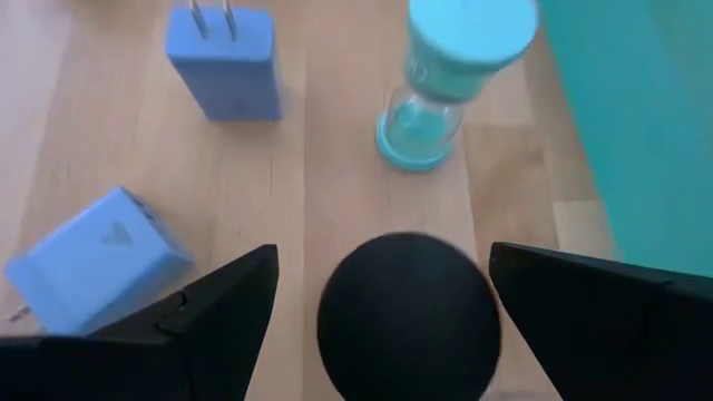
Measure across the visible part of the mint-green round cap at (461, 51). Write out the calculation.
True size ≈ 3.6 cm
Endpoints: (410, 51), (523, 51)
Apparent size = 523 − 410 = 113 px
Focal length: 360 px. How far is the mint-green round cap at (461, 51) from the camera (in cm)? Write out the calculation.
Distance from the camera = focal length × true size / apparent size = 360 × 3.6 / 113 = 11.5 cm
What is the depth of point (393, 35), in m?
0.232
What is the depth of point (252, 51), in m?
0.156
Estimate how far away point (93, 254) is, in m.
0.155
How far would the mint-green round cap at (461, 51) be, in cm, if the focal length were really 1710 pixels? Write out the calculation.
Distance from the camera = focal length × true size / apparent size = 1710 × 3.6 / 113 = 54.5 cm
